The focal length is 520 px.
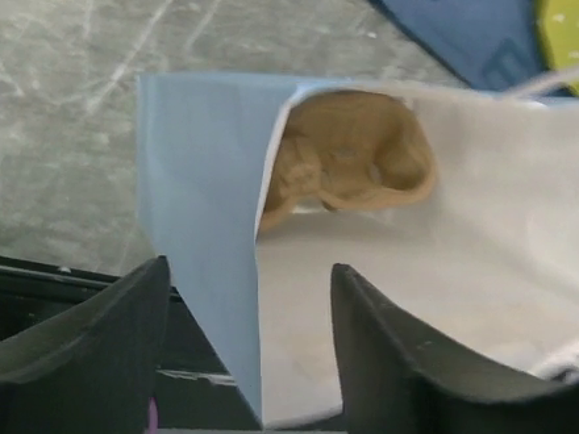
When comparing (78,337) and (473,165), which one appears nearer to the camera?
(78,337)

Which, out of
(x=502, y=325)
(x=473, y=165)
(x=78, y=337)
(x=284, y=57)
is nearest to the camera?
(x=78, y=337)

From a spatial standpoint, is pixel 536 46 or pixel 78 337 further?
pixel 536 46

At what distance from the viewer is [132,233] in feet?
1.32

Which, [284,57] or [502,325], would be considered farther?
[284,57]

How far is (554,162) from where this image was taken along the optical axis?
0.30m

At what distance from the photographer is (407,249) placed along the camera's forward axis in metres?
0.35

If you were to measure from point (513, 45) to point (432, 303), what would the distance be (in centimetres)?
35.6

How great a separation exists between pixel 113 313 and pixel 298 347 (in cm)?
12.8

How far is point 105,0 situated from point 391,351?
1.151ft

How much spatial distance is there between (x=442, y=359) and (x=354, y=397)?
3.8cm

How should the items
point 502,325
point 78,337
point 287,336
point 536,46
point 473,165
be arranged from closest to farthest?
1. point 78,337
2. point 287,336
3. point 502,325
4. point 473,165
5. point 536,46

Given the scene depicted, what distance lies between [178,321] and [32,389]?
0.38m

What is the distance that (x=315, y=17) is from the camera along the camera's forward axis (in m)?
0.42

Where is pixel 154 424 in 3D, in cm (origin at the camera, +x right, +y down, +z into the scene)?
(-11.9, 18.2, 44.8)

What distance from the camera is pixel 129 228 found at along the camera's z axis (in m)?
0.40

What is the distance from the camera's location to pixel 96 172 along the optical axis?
14.95 inches

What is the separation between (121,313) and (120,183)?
0.998 ft

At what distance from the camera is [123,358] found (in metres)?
0.10

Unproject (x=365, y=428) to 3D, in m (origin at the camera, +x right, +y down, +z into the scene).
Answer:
(0.015, 0.041, 0.101)

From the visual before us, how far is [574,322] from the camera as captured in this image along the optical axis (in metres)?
0.26

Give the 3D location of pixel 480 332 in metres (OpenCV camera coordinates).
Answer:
(0.090, 0.054, 0.246)

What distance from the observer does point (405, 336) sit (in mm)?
91
